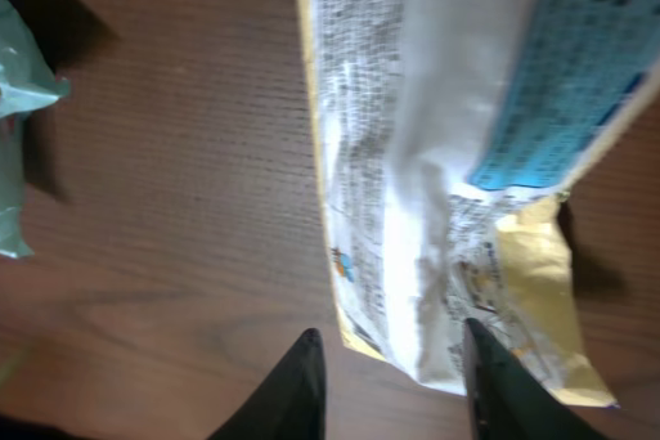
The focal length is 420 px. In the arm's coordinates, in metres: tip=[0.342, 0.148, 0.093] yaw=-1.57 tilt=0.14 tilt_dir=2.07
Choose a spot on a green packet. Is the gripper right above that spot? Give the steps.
Green packet: at (17, 88)
Going straight down, the gripper lands at: (411, 175)
Gap right in the picture ≈ -0.139 m
Gap up in the picture ≈ 0.042 m
Picture right, in the arm's axes = (cos(yaw), sin(yaw)) = (cos(-1.57), sin(-1.57)) = (0.001, -1.000)
Picture up, in the arm's axes = (-sin(yaw), cos(yaw)) = (1.000, 0.001)
Move = gap right × picture right + gap up × picture up = -0.139 × (0.001, -1.000) + 0.042 × (1.000, 0.001) = (0.042, 0.139) m
New position = tip + move = (0.342, 0.148) + (0.042, 0.139) = (0.384, 0.287) m
Distance to move = √(0.042² + 0.139²) = 0.145 m
Lined up (within 0.02 m)? 0.145 ≥ 0.02, so no
